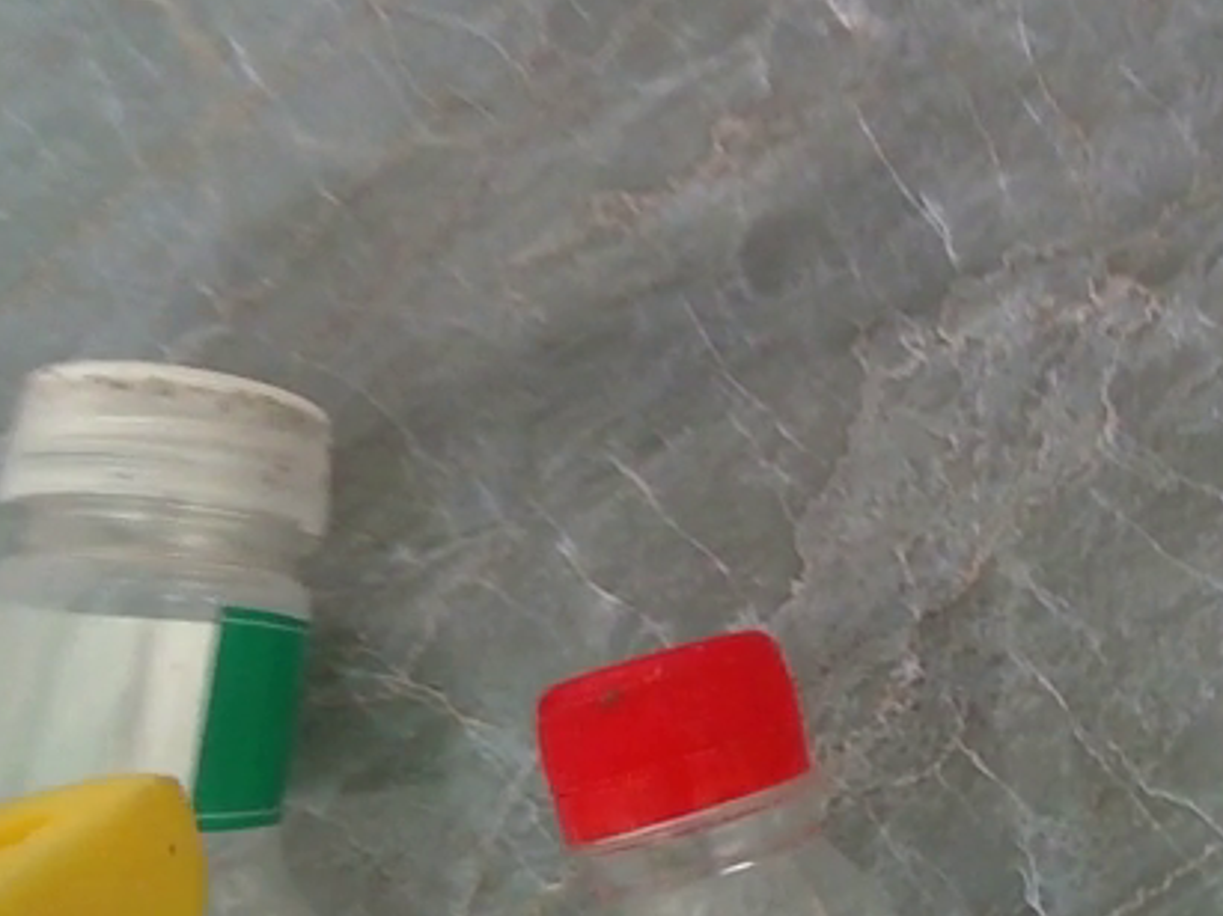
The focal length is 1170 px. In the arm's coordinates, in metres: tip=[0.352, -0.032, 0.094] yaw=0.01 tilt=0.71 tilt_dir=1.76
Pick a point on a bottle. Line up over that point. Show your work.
Bottle: pixel (138, 640)
Where the gripper would land: (847, 765)
Error right in the picture ≈ -0.082 m
Error up in the picture ≈ 0.016 m
Picture right, in the arm's axes = (cos(yaw), sin(yaw)) = (cos(0.01), sin(0.01)) = (1.000, 0.010)
Picture up, in the arm's axes = (-sin(yaw), cos(yaw)) = (-0.010, 1.000)
Move = error right * picture right + error up * picture up = -0.082 * (1.000, 0.010) + 0.016 * (-0.010, 1.000) = (-0.082, 0.015) m
Target = tip + move = (0.352, -0.032) + (-0.082, 0.015) = (0.270, -0.017) m
Length of the move = sqrt((-0.082)^2 + 0.015^2) = 0.083 m
Lined up before moving (within 0.02 m)? 0.083 >= 0.02, so no
